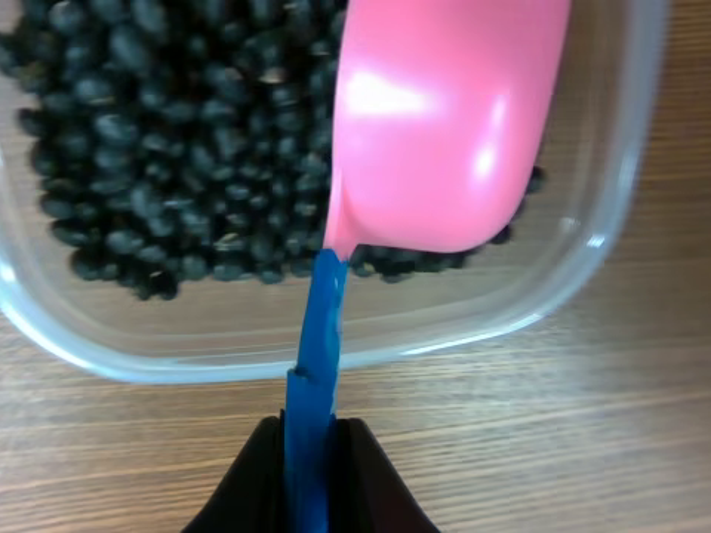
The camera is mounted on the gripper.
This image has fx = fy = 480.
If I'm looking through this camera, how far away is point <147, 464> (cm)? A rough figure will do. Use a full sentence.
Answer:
In camera coordinates, point <147, 464> has a depth of 22cm.
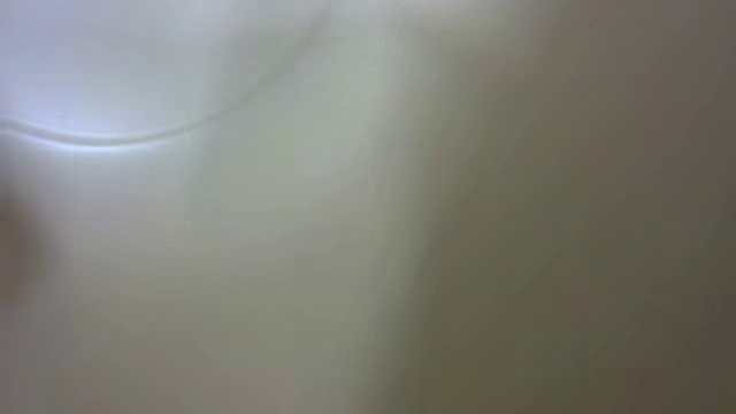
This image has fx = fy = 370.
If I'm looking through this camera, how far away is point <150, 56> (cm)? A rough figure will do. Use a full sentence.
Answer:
In camera coordinates, point <150, 56> has a depth of 7cm.
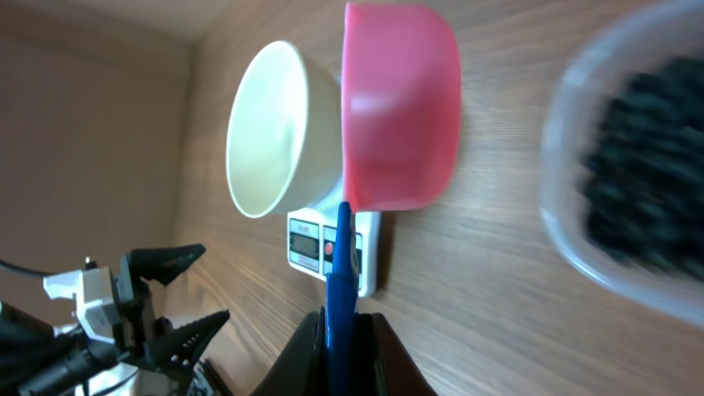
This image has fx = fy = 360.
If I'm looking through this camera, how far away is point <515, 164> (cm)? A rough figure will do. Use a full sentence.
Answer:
In camera coordinates, point <515, 164> has a depth of 25cm.
